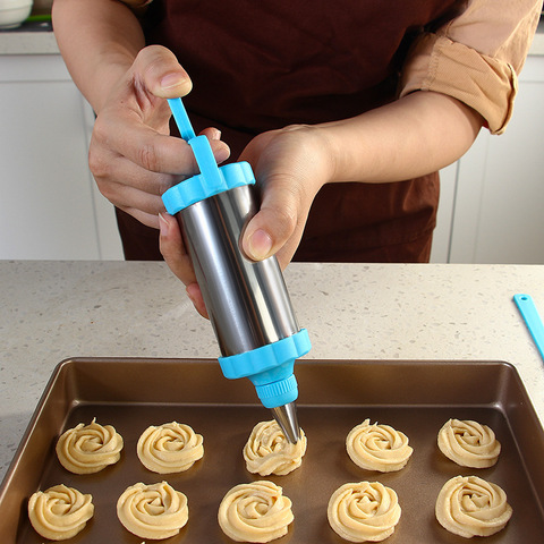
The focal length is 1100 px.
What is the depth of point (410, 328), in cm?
92.7
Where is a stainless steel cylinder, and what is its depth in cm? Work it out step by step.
Pixel: (235, 273)
Endpoints: (207, 198), (260, 346)
Span in pixels = sqrt((260 - 207)**2 + (346 - 198)**2) = 157 px
Physical span ~ 10.1 cm
Distance from the camera = focal length * physical span / span in pixels = 1100 * 10.1 / 157 = 70.8 cm
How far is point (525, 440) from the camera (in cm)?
80.9
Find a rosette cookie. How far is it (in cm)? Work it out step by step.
Pixel: (472, 507)
Endpoints: (436, 501), (511, 513)
Span in pixels = sqrt((511 - 436)**2 + (513 - 501)**2) = 76 px
Physical span ~ 5.2 cm
Distance from the camera = focal length * physical span / span in pixels = 1100 * 5.2 / 76 = 75.3 cm
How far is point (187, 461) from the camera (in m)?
0.809
